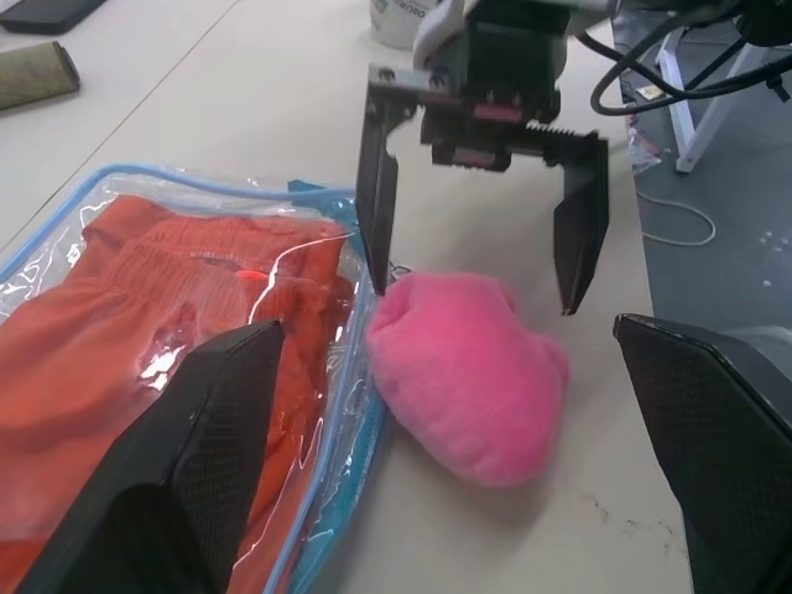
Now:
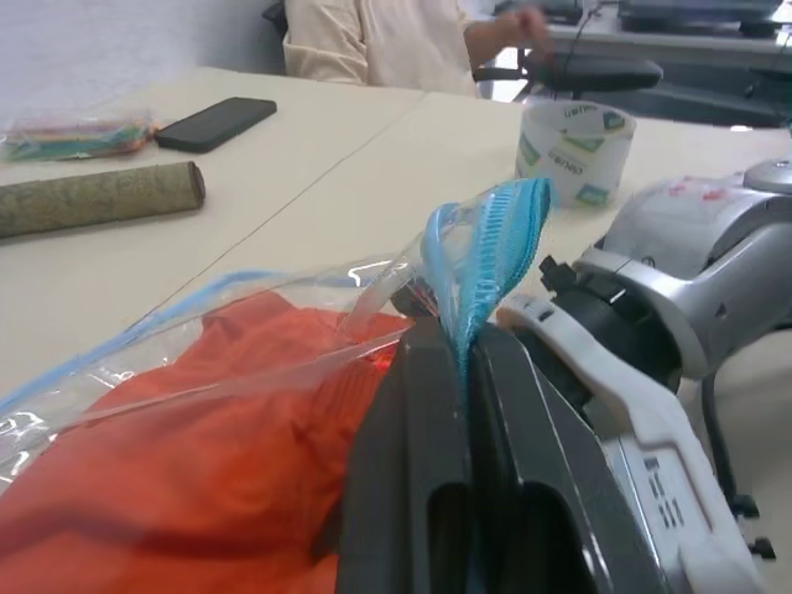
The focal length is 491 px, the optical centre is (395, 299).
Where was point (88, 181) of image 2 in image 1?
out of view
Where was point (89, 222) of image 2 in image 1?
out of view
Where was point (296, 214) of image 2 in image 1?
[179, 83]
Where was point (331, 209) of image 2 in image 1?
[212, 74]
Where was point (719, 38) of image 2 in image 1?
out of view
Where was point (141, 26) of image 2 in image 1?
out of view
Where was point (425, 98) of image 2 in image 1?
out of view
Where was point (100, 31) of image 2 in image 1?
out of view
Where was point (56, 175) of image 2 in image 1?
out of view
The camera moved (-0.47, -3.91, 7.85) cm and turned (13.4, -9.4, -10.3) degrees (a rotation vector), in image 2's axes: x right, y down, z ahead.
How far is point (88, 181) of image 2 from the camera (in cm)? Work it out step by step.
Same point in image 1: out of view, so can't triangulate
Depth ≈ 41.1 cm
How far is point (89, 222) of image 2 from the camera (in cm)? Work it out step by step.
Same point in image 1: out of view, so can't triangulate
Depth ≈ 41.8 cm
